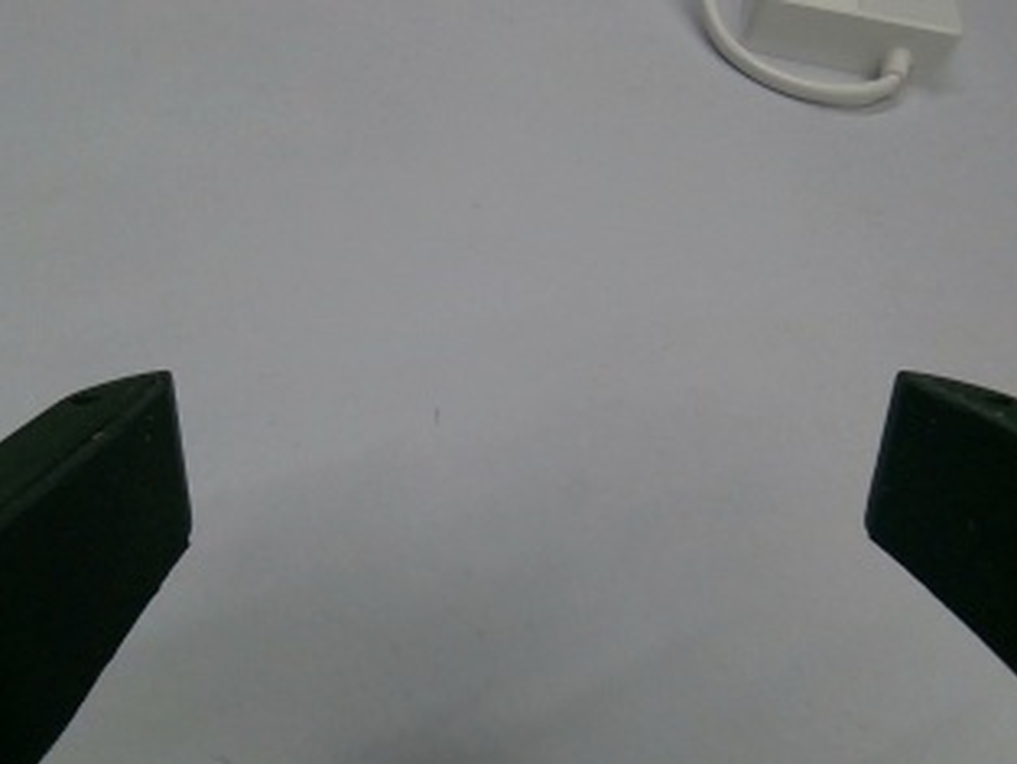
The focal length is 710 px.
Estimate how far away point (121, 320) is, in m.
0.188
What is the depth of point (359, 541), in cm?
15.5
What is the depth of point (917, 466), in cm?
8.6
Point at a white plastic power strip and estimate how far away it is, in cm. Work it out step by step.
Position in the image: (875, 40)
Endpoints: (722, 53), (947, 53)
Size in pixels = 947 − 722 = 225 px
True size ≈ 9.5 cm
Depth = focal length × true size / size in pixels = 710 × 9.5 / 225 = 30.0 cm
